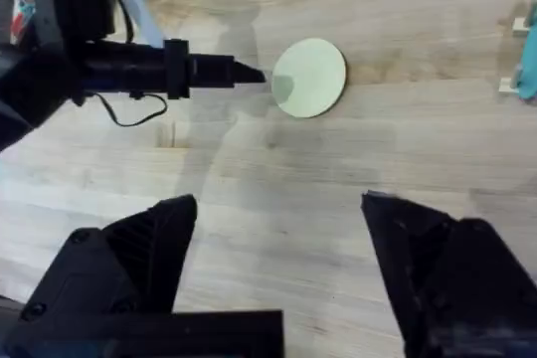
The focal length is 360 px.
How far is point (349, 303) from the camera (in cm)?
47.9
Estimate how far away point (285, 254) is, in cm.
52.8
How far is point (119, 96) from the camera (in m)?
0.721
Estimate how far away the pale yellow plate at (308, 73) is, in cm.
53.3
